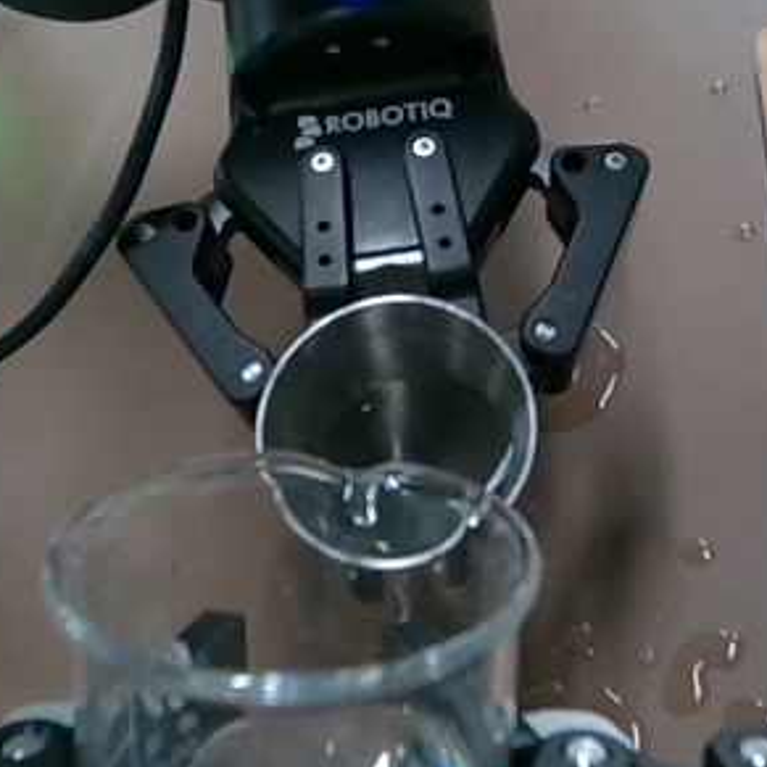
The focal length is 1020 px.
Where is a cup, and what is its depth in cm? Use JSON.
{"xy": [291, 625], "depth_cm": 14.7}
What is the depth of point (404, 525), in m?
0.144
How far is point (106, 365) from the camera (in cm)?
46.7
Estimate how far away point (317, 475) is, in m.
0.147
